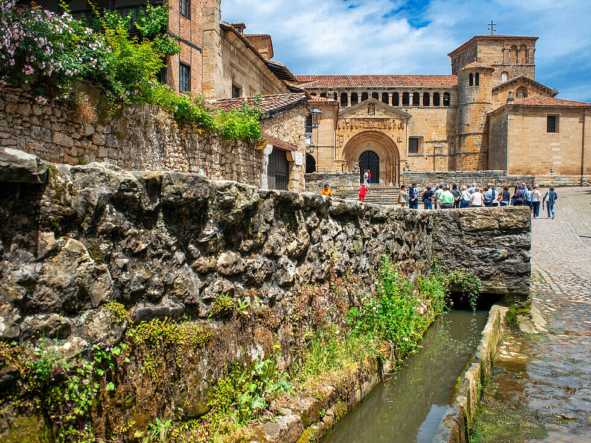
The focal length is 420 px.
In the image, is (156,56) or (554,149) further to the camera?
(554,149)

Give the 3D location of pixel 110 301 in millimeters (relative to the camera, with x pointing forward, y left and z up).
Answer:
(2034, 901, -390)

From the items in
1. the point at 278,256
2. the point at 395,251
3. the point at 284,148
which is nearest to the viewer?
the point at 278,256

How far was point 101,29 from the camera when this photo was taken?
1145cm

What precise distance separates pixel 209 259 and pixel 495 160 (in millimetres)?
42896

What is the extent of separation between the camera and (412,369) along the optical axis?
196 inches

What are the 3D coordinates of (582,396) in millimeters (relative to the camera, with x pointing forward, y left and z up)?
(4222, -2883, -1764)

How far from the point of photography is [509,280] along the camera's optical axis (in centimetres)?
760

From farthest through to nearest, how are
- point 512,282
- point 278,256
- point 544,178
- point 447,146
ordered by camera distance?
point 447,146, point 544,178, point 512,282, point 278,256

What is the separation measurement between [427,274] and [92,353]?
6560 millimetres

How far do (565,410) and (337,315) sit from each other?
2.29 meters

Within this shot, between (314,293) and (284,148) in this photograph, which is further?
(284,148)

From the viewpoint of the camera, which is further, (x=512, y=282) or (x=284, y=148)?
(x=284, y=148)

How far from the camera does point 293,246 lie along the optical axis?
365cm

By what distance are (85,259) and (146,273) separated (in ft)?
1.17

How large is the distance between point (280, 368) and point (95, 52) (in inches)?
245

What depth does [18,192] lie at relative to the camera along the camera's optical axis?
1.76 m

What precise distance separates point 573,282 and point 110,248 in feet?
33.0

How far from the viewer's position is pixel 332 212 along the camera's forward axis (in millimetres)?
4475

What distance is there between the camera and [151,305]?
2246 millimetres

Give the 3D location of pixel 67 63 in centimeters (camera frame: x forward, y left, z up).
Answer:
(643, 351, 243)

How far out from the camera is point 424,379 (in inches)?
189

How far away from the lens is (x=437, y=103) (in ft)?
143
